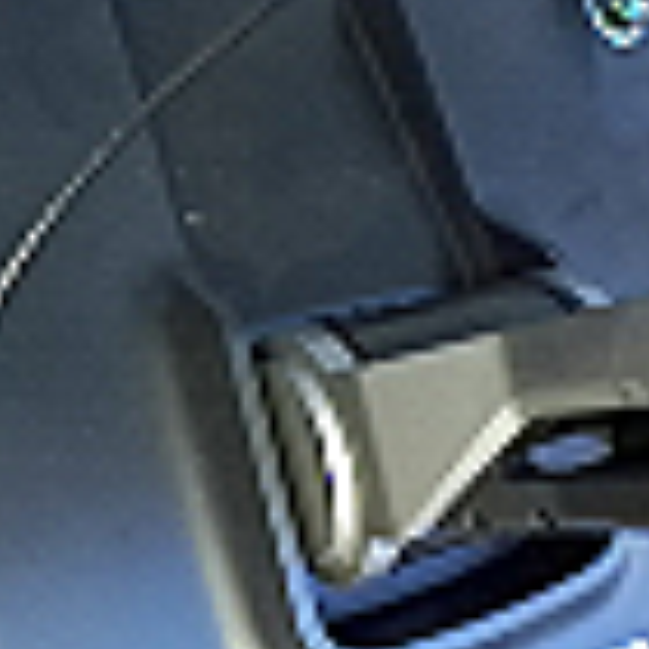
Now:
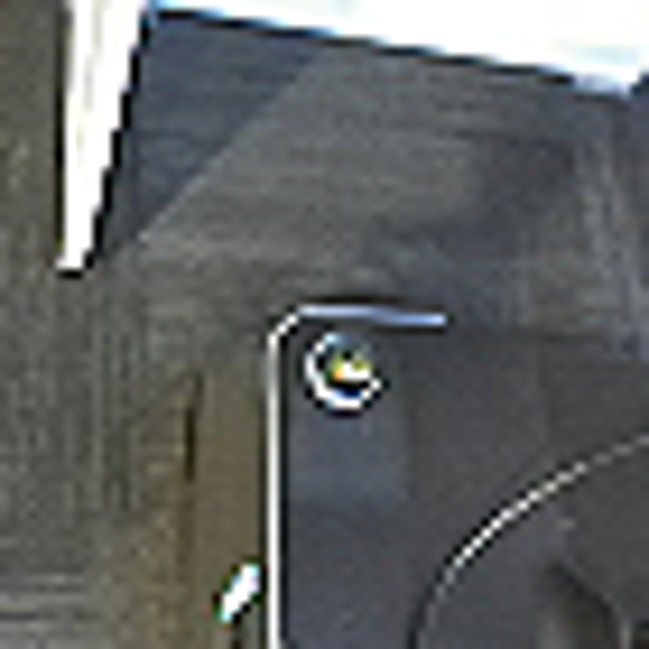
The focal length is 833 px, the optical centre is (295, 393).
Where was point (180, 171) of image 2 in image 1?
out of view
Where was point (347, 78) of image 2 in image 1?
out of view
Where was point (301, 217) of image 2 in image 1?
out of view
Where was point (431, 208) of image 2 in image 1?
out of view
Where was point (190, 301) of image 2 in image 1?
out of view
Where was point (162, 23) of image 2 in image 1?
out of view
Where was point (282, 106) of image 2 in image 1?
out of view
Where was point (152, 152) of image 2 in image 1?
out of view
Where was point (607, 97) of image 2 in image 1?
out of view
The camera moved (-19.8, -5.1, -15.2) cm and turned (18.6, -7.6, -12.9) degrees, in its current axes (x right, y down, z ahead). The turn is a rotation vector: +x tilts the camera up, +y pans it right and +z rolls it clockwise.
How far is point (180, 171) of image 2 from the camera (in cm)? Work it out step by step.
In image 1: out of view, so can't triangulate
Depth ≈ 92.6 cm
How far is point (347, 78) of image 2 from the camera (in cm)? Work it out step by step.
In image 1: out of view, so can't triangulate
Depth ≈ 105.1 cm
